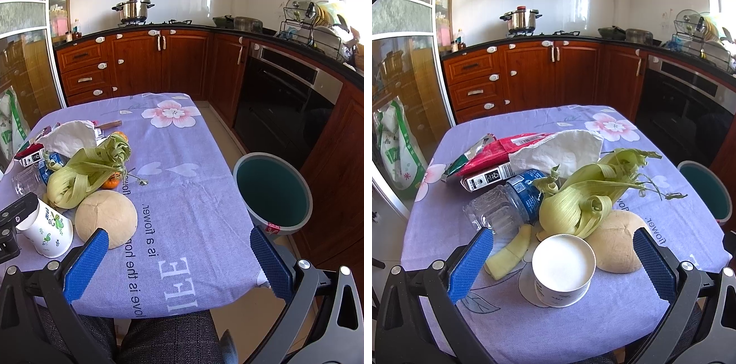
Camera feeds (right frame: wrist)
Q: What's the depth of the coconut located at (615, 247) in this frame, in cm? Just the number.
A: 18.9
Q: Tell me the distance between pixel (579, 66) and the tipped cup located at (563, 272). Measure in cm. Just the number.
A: 141.6
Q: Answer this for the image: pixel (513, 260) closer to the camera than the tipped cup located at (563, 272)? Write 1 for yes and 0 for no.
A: 0
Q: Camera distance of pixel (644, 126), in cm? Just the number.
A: 94.2
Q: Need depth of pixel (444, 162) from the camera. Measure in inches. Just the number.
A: 14.2
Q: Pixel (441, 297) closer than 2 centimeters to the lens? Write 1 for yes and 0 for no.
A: 0
